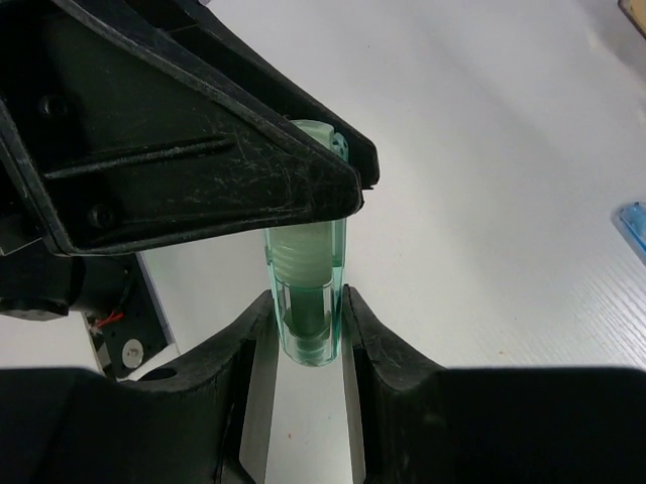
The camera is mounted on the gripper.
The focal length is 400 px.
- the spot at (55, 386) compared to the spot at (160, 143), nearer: the spot at (55, 386)
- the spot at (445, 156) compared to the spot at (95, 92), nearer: the spot at (95, 92)
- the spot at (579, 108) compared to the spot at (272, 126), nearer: the spot at (272, 126)
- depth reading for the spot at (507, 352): 28.5 cm
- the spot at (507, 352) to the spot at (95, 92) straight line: 28.9 cm
